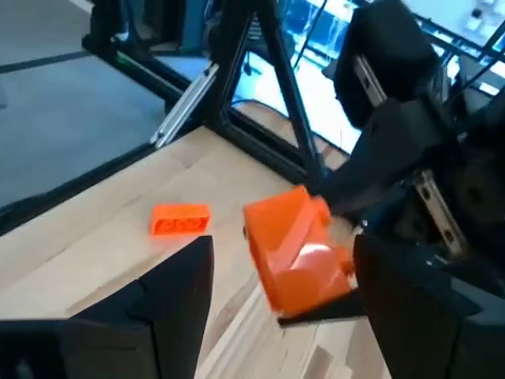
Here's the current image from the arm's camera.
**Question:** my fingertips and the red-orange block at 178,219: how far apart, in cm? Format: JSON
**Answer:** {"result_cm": 29}

